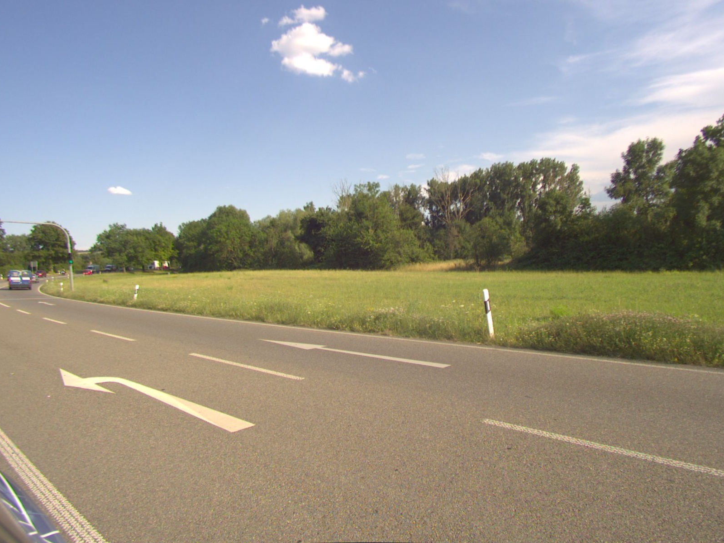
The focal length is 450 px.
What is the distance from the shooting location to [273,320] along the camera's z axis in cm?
1379

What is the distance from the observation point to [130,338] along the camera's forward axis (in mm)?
10839

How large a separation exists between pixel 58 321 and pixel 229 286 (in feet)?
48.4

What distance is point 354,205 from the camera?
76656mm

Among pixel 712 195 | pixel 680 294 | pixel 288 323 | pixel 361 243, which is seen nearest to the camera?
pixel 288 323

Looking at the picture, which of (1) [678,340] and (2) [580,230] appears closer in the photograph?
(1) [678,340]

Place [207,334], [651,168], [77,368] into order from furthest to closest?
[651,168] > [207,334] > [77,368]

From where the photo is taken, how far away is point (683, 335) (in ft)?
22.7

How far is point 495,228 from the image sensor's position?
47428 millimetres

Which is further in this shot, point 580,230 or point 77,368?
point 580,230

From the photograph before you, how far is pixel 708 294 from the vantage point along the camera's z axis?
14.2 meters

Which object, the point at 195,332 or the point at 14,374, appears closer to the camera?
the point at 14,374

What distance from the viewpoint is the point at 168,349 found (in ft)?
30.0

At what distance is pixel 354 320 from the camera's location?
38.5ft

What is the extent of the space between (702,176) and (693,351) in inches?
1394

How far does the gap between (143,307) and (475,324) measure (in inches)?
681

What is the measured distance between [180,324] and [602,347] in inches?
457

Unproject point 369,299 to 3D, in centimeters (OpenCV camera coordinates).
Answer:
(30, 113, 1837)

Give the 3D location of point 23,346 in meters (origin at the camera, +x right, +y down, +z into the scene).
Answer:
(-7.40, 1.60, 10.03)

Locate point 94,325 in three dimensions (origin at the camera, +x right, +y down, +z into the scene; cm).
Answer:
(-847, 165, 1448)

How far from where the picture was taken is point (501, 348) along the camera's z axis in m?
8.38

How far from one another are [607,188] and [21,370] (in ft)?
157

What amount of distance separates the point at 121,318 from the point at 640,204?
42153 millimetres
